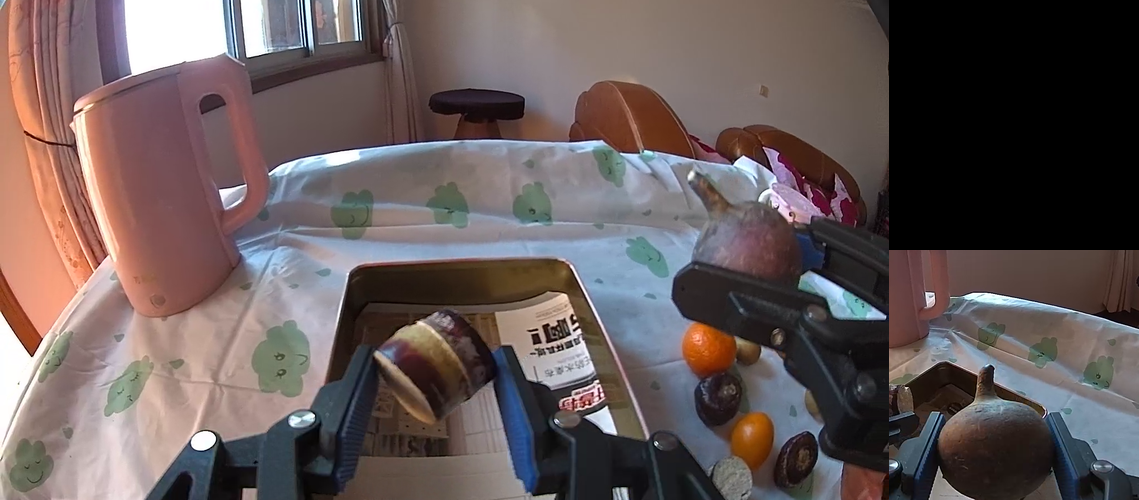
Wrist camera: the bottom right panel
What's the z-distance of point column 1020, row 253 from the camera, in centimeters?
138.5
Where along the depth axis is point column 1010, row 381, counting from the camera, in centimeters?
34.0
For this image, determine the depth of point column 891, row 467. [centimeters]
7.1
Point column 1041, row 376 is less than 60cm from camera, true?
Yes.
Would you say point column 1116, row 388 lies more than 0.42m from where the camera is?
No.
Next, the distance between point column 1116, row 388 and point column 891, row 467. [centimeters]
32.1
